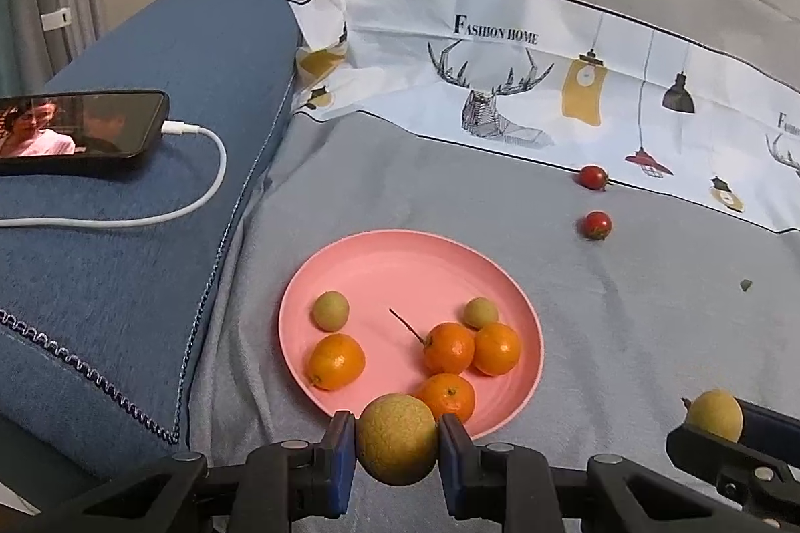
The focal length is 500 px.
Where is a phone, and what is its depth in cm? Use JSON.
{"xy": [57, 133], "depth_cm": 23.1}
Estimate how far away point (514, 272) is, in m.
0.46
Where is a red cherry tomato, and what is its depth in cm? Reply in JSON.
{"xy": [596, 226], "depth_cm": 49.9}
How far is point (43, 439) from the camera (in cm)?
16.8
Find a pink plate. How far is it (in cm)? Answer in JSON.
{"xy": [421, 274], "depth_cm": 42.0}
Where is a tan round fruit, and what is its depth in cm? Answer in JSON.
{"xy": [395, 425], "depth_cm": 13.2}
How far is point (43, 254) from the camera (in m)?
0.20
